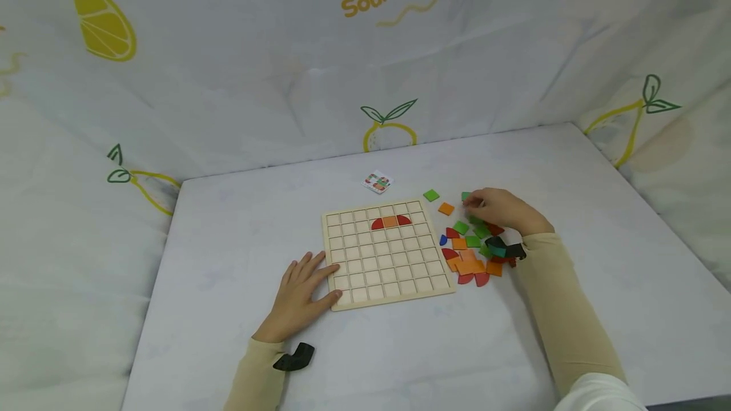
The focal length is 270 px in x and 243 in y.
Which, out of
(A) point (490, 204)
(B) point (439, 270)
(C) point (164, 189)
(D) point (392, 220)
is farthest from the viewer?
(C) point (164, 189)

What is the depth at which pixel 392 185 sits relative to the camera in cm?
60.7

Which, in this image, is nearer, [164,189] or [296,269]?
[296,269]

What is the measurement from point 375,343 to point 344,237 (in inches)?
8.52

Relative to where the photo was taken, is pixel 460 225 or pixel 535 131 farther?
pixel 535 131

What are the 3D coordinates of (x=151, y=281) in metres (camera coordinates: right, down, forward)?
(-0.400, 0.162, 0.516)

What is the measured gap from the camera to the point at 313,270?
501mm

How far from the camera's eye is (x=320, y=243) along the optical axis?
54.8cm

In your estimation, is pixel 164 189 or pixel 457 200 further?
pixel 164 189

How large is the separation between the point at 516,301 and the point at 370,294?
0.249 metres

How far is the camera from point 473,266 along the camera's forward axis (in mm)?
492

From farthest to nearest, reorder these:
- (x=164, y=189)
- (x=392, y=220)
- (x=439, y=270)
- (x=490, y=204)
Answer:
(x=164, y=189)
(x=392, y=220)
(x=439, y=270)
(x=490, y=204)

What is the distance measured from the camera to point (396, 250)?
0.522 meters

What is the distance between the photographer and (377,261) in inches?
20.29

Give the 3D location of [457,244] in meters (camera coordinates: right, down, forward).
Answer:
(0.193, 0.084, 0.517)

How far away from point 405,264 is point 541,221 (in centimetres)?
23.5

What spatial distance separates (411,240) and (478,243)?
0.126 meters

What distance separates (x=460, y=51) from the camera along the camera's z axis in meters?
0.454

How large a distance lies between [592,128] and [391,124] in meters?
0.467

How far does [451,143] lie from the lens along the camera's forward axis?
2.185 feet

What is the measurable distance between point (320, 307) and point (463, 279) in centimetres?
26.0

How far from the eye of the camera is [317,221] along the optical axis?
57.1cm

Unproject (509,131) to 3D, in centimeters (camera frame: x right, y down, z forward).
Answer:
(38.1, -20.8, 67.0)
